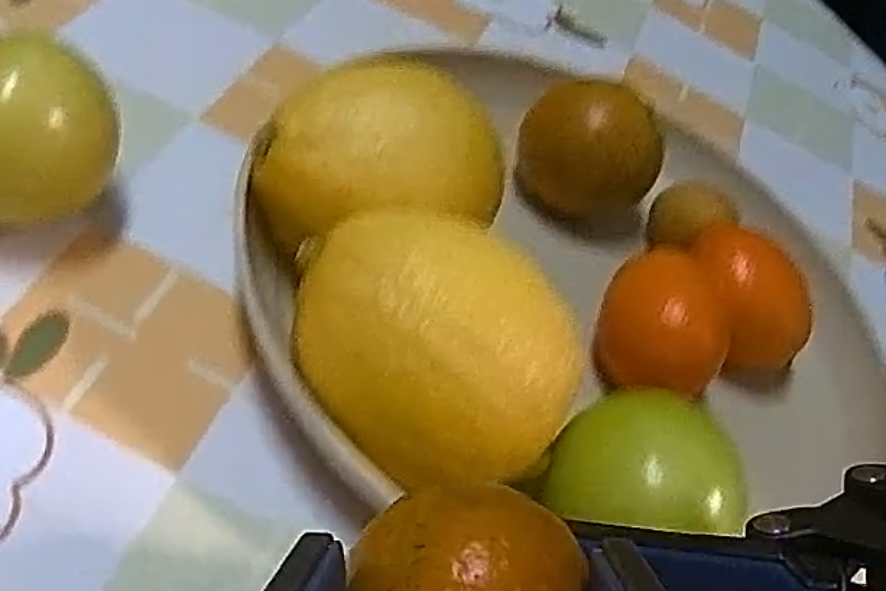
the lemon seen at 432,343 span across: 6.3 cm.
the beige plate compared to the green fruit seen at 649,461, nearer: The green fruit.
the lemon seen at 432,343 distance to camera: 20.9 cm.
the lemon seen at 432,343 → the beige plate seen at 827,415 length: 14.7 cm.
